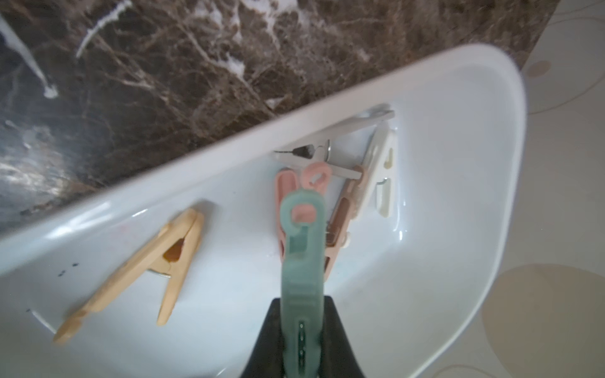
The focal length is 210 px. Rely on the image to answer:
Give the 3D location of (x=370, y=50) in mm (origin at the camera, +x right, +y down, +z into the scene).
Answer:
(41, -75, 124)

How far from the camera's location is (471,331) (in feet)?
0.704

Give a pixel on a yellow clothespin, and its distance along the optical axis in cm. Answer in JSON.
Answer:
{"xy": [154, 259], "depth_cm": 9.6}

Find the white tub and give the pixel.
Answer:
(426, 82)

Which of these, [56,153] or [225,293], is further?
[225,293]

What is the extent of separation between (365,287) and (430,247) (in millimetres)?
58

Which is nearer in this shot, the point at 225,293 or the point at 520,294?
the point at 225,293

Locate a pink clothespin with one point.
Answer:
(284, 189)

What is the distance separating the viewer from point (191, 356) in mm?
135

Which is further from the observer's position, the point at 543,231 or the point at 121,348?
the point at 543,231

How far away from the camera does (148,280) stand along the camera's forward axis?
0.110m

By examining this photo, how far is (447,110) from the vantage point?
10.0 cm

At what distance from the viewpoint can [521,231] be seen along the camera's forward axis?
0.207 m

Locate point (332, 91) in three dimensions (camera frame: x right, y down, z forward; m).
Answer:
(0.018, -0.052, 0.122)

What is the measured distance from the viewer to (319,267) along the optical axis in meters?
0.070

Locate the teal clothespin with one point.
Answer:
[302, 249]

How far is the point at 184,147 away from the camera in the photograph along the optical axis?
0.331 ft

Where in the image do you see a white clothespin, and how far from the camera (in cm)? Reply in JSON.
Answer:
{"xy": [381, 163], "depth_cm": 13.3}

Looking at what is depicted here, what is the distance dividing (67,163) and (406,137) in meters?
0.167

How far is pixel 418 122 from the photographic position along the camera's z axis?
118 millimetres

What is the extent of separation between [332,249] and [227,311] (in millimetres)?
78

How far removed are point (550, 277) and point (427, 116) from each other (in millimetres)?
199
